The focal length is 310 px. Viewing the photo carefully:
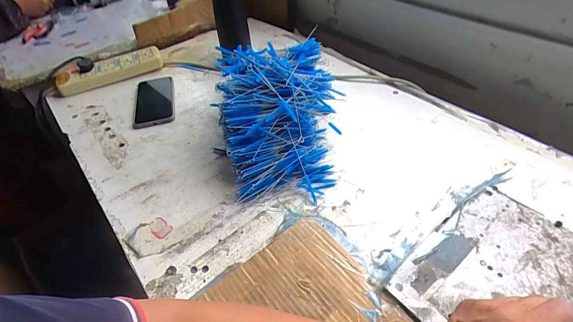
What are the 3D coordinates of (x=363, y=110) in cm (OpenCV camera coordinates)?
(15.0, -9.9, 61.1)

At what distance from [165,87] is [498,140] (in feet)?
2.20

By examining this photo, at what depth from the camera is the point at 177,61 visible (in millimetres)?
817

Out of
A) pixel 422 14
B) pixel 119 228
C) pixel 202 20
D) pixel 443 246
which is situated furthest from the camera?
pixel 202 20

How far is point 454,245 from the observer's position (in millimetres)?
388

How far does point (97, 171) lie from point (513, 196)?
65.0 centimetres

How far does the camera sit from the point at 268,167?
1.527 ft

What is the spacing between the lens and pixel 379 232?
1.380 ft

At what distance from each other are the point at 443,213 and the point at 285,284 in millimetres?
239

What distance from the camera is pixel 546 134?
60.3cm

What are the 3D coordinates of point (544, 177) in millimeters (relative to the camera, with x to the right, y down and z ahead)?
(391, 26, 474)

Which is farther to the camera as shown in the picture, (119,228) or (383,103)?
(383,103)

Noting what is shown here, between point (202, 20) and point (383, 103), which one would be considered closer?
point (383, 103)

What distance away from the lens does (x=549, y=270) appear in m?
0.36

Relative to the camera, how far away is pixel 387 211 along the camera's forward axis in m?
0.44

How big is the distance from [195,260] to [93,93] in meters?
0.52

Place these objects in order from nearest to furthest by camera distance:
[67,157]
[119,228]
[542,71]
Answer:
[119,228]
[542,71]
[67,157]

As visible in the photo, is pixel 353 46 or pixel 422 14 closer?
pixel 422 14

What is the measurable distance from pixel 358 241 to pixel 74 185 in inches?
43.96

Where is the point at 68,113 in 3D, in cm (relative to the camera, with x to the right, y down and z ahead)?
(-47.4, -10.4, 67.9)

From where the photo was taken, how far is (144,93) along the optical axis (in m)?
0.67

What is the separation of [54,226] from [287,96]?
121.3 centimetres

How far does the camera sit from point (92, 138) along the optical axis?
59.8cm
